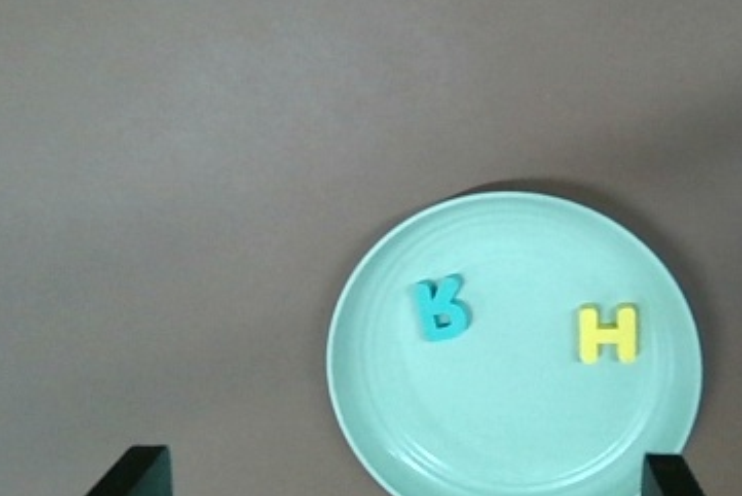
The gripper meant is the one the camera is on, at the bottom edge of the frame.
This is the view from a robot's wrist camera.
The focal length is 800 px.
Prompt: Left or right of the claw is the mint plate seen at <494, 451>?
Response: right

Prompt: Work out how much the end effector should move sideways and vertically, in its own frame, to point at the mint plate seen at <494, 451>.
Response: right: 30mm and down: 113mm

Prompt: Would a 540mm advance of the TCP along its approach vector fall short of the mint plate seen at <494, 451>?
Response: nope

